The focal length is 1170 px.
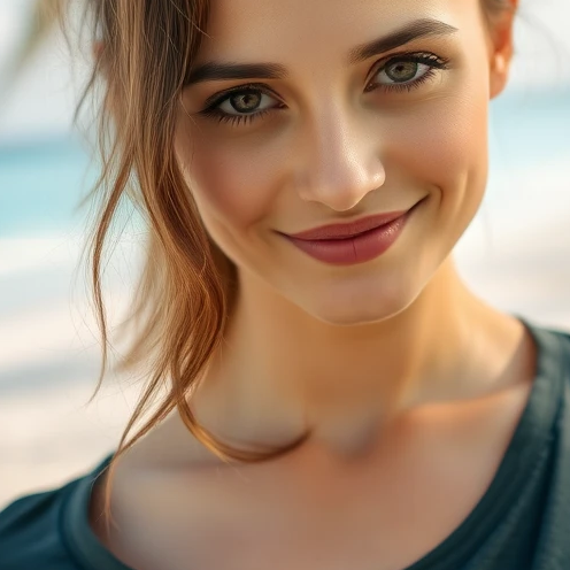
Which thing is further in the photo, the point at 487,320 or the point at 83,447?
the point at 83,447

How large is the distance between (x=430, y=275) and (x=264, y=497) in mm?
362

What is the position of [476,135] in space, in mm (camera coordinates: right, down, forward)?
(209, -163, 1257)

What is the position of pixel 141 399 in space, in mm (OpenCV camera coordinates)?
(-168, 133, 1402)

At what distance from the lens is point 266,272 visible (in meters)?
1.30

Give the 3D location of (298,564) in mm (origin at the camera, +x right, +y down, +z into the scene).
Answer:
(16, 319, 1373)

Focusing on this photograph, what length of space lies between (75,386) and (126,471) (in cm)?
676

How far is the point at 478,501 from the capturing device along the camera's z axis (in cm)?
135

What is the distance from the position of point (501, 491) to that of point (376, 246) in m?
0.33

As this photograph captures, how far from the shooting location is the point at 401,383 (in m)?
1.48

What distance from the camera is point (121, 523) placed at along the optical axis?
57.6 inches

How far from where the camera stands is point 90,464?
617 cm

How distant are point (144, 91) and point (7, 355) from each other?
8.65 m

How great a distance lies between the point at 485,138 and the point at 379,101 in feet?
0.47

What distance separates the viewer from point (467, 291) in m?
1.51

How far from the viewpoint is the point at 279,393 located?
58.6 inches

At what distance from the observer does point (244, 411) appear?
1501 mm

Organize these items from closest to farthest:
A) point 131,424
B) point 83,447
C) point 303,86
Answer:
point 303,86 → point 131,424 → point 83,447

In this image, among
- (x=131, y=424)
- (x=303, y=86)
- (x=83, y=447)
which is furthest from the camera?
(x=83, y=447)

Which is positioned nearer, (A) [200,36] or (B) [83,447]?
(A) [200,36]

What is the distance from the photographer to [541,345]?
4.84 ft

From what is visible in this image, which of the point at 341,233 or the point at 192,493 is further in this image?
the point at 192,493

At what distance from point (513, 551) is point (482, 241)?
42.9 feet
